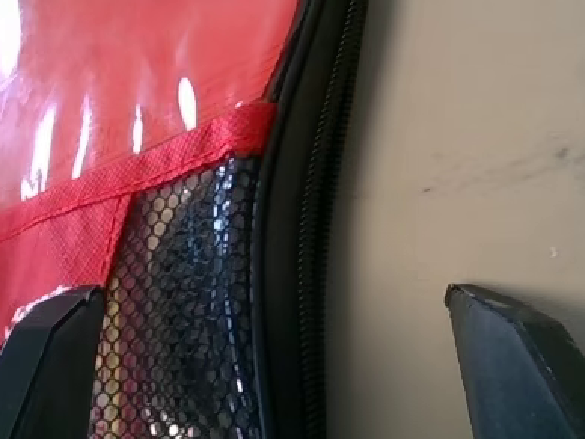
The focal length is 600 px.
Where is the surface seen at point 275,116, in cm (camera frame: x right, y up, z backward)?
(-0.5, 2.4, -14.6)

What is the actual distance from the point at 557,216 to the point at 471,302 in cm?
2.8

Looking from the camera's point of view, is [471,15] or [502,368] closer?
[502,368]

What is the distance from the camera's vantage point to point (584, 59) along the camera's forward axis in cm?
13.6

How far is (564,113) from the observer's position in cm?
13.5

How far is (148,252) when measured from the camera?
0.16 metres

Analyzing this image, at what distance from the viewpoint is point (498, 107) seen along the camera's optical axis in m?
0.14

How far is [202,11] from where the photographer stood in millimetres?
176

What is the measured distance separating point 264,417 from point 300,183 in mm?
57

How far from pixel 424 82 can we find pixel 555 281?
0.190 feet

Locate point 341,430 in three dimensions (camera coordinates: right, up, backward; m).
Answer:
(0.012, -0.051, -0.140)

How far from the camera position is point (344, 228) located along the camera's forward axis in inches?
6.07

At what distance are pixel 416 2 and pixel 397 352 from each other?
89mm

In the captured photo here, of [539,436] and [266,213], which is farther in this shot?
[266,213]

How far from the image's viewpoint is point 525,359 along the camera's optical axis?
3.89 inches

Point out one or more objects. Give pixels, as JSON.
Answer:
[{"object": "mesh pocket", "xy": [184, 349]}, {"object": "zipper", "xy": [320, 213]}, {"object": "paddle", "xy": [113, 415]}]

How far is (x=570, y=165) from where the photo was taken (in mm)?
132
